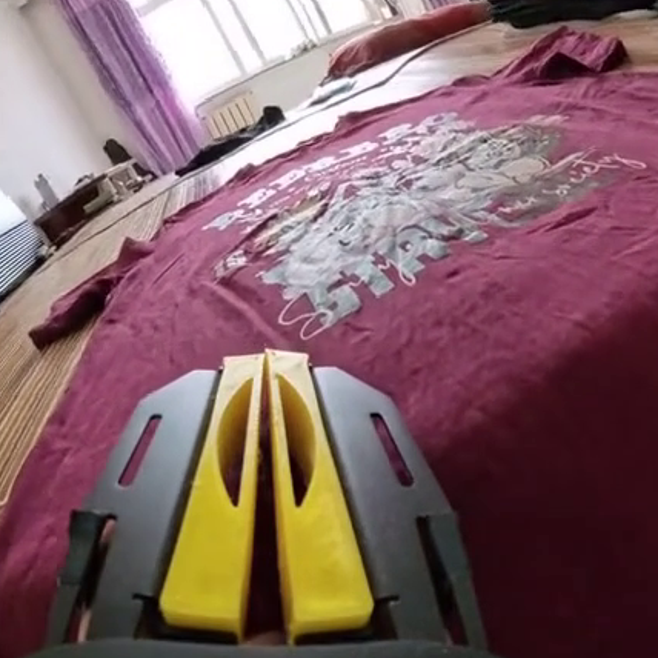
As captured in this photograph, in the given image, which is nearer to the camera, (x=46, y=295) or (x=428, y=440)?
(x=428, y=440)

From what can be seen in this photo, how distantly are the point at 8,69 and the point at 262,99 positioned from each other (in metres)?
2.565

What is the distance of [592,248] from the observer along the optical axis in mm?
203

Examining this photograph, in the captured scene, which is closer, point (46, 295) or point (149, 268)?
point (149, 268)

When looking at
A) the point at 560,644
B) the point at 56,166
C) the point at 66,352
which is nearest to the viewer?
the point at 560,644

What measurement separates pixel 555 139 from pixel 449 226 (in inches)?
7.00

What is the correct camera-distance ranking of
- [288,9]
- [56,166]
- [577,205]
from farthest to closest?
[288,9], [56,166], [577,205]

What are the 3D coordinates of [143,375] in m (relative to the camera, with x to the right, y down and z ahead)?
(-0.134, 0.033, 0.294)

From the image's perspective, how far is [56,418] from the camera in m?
0.279

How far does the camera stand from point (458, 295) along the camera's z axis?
0.216m

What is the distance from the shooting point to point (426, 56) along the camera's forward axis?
107.5cm

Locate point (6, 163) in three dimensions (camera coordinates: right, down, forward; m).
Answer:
(-2.226, -1.233, 2.396)

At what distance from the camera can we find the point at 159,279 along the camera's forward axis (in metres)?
0.486

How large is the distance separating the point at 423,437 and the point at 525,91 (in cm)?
58.3

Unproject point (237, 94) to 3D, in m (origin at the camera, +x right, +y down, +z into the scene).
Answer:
(-0.908, -2.542, 4.231)

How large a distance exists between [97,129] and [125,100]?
0.456 metres

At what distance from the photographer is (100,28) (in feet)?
11.101

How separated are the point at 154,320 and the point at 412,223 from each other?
239 mm

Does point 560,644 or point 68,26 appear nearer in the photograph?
point 560,644

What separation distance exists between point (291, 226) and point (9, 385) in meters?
0.384

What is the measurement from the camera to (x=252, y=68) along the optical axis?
4.151 meters

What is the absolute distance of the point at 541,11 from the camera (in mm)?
724

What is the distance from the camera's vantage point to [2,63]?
2.594 meters
